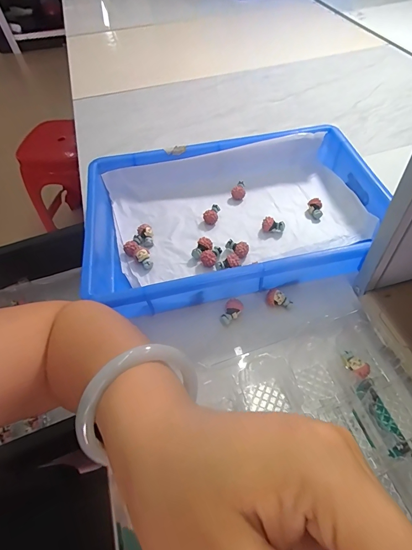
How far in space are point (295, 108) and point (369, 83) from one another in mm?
183

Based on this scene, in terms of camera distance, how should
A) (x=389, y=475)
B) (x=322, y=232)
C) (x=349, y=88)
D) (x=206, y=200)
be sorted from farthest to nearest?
1. (x=349, y=88)
2. (x=206, y=200)
3. (x=322, y=232)
4. (x=389, y=475)

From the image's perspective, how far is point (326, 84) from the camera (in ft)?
2.267

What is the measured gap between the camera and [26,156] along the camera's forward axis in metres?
1.168

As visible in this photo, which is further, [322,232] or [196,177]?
[196,177]

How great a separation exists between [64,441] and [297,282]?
0.396 m

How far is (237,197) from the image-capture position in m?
0.476

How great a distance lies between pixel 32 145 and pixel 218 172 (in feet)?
3.362

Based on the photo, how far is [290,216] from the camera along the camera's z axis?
448 mm

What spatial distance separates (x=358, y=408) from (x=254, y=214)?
275mm

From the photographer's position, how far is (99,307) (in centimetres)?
28.0

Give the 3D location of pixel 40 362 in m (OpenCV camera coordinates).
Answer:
(-0.118, 0.063, 0.247)

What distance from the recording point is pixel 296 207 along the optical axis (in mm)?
459

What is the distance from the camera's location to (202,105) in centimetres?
67.0

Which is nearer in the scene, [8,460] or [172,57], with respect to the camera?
[8,460]

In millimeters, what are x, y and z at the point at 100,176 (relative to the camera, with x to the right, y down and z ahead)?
(-144, -136, 461)

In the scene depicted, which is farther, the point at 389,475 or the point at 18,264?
the point at 18,264

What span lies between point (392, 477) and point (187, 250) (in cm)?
31.0

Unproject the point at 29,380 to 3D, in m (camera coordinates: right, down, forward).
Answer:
(-0.123, 0.074, 0.241)

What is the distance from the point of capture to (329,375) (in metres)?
0.317

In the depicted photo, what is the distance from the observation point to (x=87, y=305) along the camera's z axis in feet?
0.922

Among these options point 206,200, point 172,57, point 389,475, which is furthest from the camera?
point 172,57

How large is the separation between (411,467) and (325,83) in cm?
73.1
